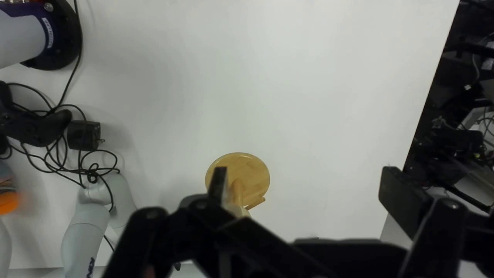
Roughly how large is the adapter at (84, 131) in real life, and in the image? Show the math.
Actual span ≈ 6.9 cm
Edge pixels: (83, 150), (86, 120)
Span in the image = √((86 − 83)² + (150 − 120)²) = 30 px
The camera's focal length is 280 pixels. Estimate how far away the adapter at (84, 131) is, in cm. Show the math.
Distance = focal length × actual span ÷ span in the image = 280 × 6.9 ÷ 30 = 64.4 cm
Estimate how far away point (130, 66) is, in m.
0.587
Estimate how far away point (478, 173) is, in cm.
100.3
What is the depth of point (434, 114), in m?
1.223
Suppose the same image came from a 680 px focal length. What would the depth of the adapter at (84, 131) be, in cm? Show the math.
Distance = focal length × actual span ÷ span in the image = 680 × 6.9 ÷ 30 = 156.4 cm
